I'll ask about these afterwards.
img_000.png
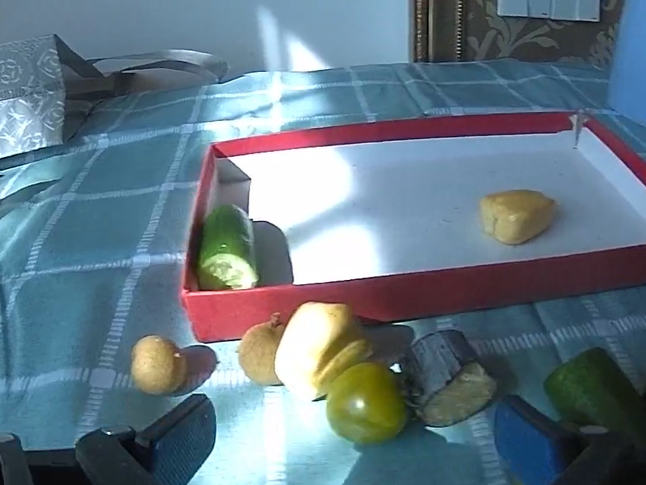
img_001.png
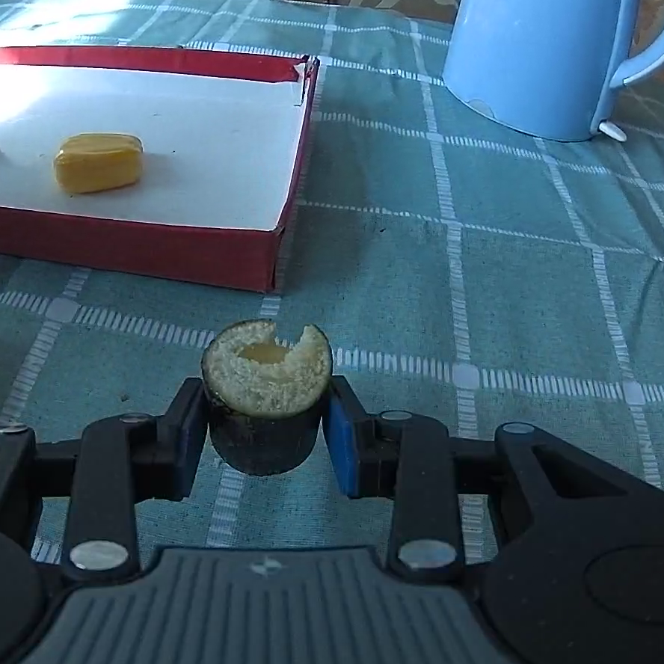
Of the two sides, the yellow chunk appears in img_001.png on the left.
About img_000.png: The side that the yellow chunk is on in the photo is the right.
